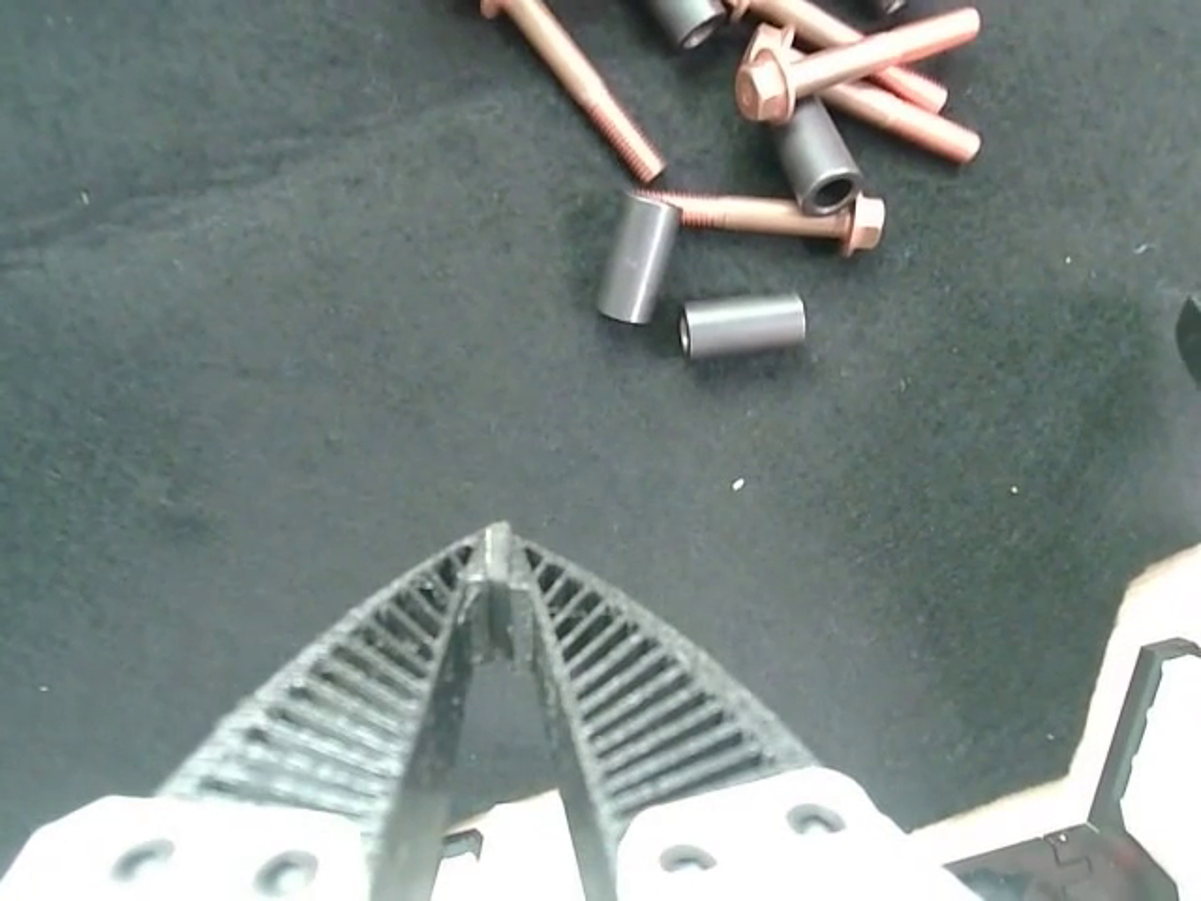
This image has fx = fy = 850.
**Question:** Please estimate the real-world length of the stray sleeve seen at 740,327, taking its longest visible dimension.
**Answer:** 37 mm

**Question:** Please report the distance between the lens and the nearby bolt seen at 751,213.
**Answer:** 244 mm

**Question:** Would you mind estimating how wide the stray sleeve seen at 740,327 is?
**Answer:** 15 mm

**Question:** Estimate depth: the stray sleeve seen at 740,327.
**Answer:** 243 mm

